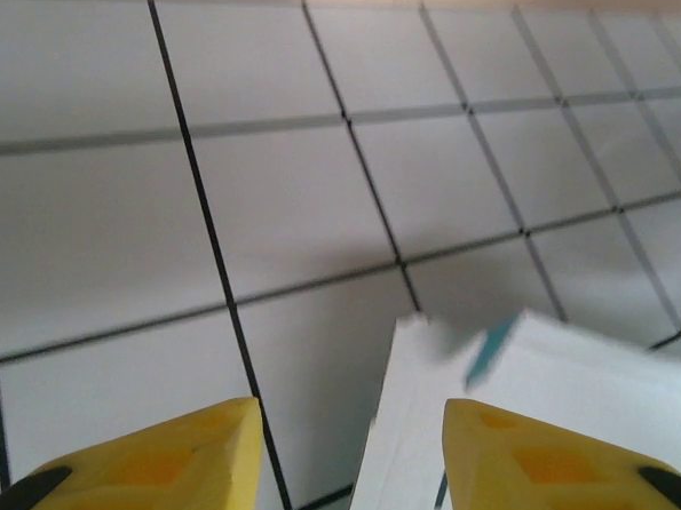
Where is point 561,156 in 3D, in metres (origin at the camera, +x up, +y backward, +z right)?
(0.076, -0.346, 0.170)

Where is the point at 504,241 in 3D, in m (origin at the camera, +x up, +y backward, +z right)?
(0.009, -0.296, 0.108)

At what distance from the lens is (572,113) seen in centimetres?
36.9

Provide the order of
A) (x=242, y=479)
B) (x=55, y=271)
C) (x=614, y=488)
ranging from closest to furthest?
(x=614, y=488) → (x=242, y=479) → (x=55, y=271)

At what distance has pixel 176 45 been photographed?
267mm

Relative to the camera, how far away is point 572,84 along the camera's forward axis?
383mm

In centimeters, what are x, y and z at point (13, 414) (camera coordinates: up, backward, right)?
(-6.4, -18.1, -13.2)

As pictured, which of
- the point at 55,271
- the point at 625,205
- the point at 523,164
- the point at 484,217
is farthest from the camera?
the point at 625,205

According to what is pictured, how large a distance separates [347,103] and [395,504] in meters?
0.232

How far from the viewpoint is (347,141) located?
283 mm

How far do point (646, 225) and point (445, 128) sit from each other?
0.182 meters

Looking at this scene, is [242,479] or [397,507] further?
[397,507]

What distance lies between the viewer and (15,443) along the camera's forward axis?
0.178 meters

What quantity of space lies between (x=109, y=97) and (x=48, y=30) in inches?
1.99

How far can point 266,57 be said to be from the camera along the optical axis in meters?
0.285

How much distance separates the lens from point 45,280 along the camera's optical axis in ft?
0.662

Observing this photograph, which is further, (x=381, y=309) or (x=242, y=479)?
(x=381, y=309)

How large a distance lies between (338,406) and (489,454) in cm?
16.5

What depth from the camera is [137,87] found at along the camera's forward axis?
250 millimetres

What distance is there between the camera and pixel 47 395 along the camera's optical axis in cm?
18.7

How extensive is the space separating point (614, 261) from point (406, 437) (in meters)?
0.220

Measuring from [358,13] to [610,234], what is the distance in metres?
0.247

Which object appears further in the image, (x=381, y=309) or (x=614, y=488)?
(x=381, y=309)
